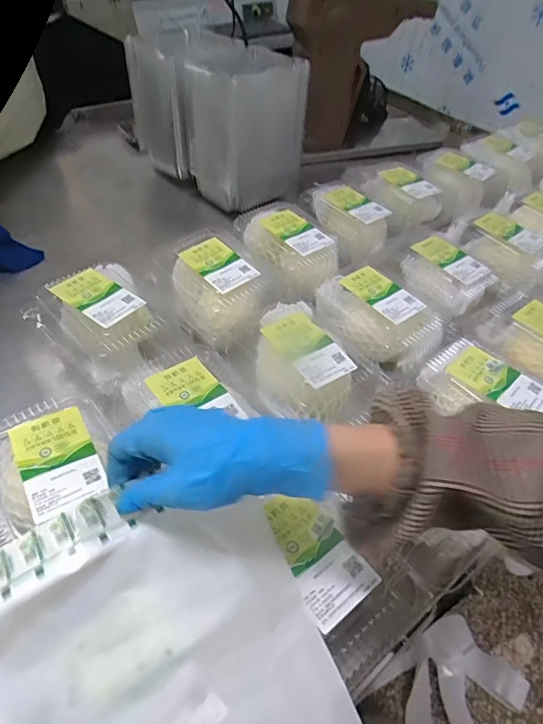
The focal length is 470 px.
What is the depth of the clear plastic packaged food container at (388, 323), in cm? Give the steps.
Edge pixels: (325, 282), (429, 357)
Physical size: about 16.8 cm
Apparent size = sqrt((429 - 325)^2 + (357 - 282)^2) = 128 px
Depth = focal length * physical size / apparent size = 470 * 16.8 / 128 = 61.7 cm
